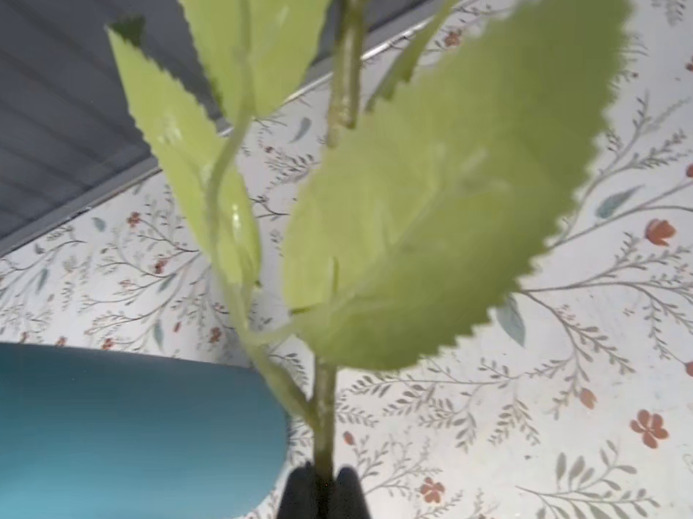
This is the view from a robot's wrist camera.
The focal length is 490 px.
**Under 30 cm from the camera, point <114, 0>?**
no

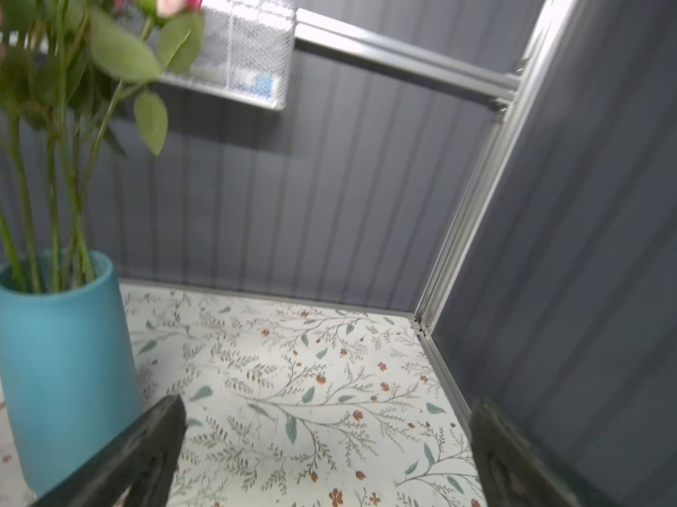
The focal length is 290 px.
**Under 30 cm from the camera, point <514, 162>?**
no

